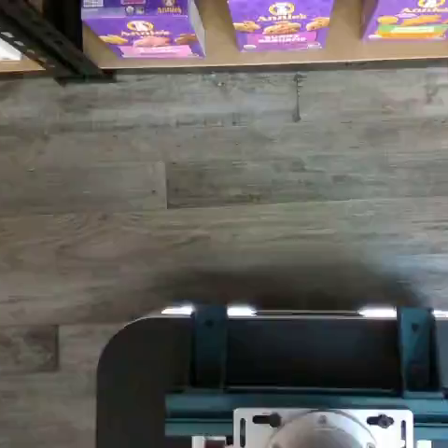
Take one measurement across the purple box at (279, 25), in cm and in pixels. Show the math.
Physical size ≈ 13.9 cm
Endpoints: (233, 25), (329, 25)
Size in the image = 329 − 233 = 96 px
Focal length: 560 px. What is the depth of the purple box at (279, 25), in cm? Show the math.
Depth = focal length × physical size ÷ size in the image = 560 × 13.9 ÷ 96 = 81.1 cm
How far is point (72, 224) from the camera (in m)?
1.00
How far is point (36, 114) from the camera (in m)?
1.00
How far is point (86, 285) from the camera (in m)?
1.00
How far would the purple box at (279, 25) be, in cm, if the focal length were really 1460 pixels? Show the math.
Depth = focal length × physical size ÷ size in the image = 1460 × 13.9 ÷ 96 = 211.4 cm
